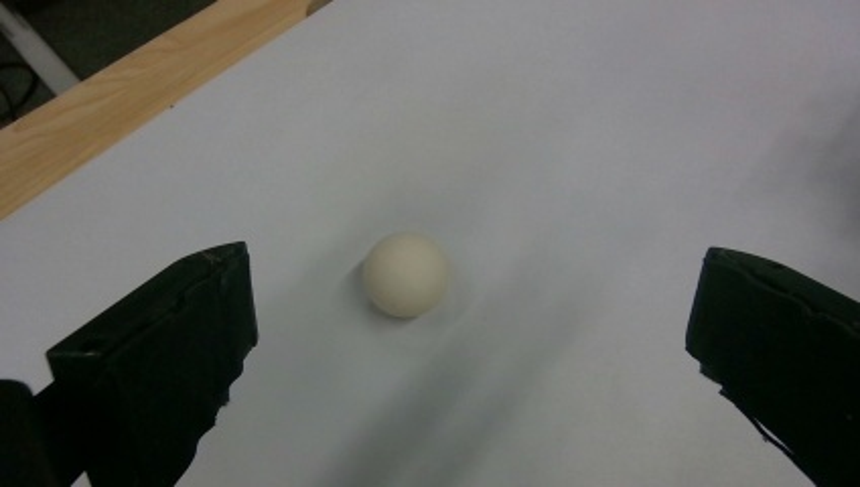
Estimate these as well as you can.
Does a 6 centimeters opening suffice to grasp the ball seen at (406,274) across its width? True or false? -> true
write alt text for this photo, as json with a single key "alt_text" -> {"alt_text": "a small off-white ball on a white surface between two black gripper fingers, with a wooden edge at the top left"}
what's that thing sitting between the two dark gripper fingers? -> a pale, cream-coloured ball
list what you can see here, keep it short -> a pale ball, two black gripper fingers, a white surface, a wooden edge
